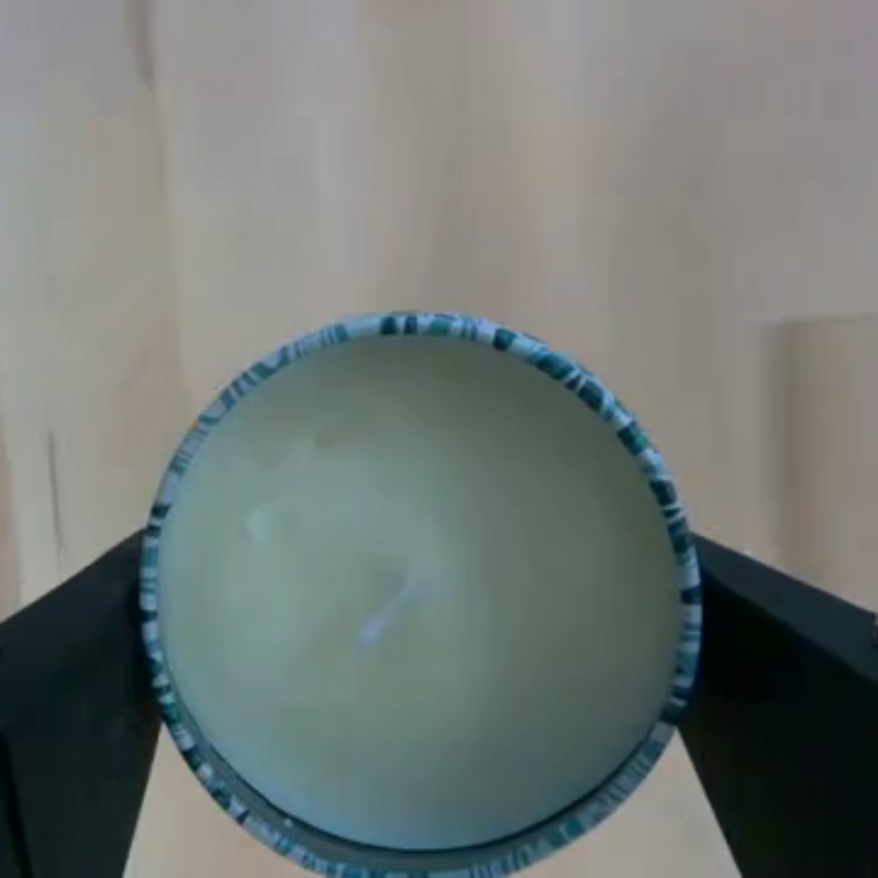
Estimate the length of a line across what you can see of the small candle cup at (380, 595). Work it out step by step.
Real span ~ 5.8 cm
Edge pixels: (140, 595), (701, 595)
Span in the image = 701 - 140 = 561 px
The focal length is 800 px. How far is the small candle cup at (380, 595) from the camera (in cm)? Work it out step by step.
Depth = focal length * real span / span in the image = 800 * 5.8 / 561 = 8.3 cm
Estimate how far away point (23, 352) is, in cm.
18.0
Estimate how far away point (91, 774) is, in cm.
7.6
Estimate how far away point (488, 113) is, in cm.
16.7
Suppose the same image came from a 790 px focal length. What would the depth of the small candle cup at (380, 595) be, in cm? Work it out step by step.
Depth = focal length * real span / span in the image = 790 * 5.8 / 561 = 8.2 cm
